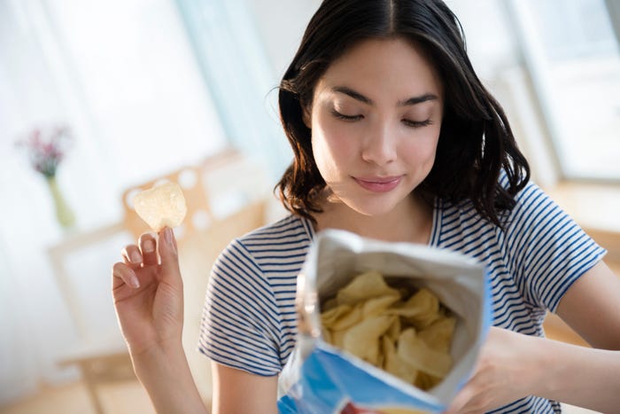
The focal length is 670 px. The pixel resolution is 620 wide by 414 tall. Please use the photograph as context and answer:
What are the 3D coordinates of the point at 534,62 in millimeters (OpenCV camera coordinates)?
(1102, -709, 3273)

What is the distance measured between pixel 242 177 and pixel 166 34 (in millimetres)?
1259

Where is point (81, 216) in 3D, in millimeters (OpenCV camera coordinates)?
(-1510, 64, 4398)

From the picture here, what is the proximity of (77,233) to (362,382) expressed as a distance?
361 centimetres

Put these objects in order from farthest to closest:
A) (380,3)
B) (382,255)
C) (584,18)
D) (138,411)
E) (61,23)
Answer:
(61,23) > (138,411) > (584,18) > (380,3) > (382,255)

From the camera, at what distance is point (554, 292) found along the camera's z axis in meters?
1.12

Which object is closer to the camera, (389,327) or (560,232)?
(389,327)

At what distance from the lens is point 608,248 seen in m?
2.65

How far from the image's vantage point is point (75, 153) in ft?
14.2

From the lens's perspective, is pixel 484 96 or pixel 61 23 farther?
pixel 61 23

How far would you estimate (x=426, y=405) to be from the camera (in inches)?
20.0

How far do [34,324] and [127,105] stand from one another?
1.56m

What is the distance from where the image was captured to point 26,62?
13.9ft

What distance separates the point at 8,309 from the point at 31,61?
62.4 inches

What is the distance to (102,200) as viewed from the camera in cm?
442

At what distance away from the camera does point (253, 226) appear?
8.75 ft

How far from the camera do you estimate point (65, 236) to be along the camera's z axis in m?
3.89

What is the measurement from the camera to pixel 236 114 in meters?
4.55

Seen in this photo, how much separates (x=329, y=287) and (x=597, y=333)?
0.63 metres

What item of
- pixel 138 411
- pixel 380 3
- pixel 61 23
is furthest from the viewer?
pixel 61 23

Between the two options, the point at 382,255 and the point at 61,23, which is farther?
the point at 61,23

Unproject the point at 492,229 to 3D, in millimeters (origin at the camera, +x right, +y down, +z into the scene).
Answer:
(330, 40, 1209)

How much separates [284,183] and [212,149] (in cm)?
349
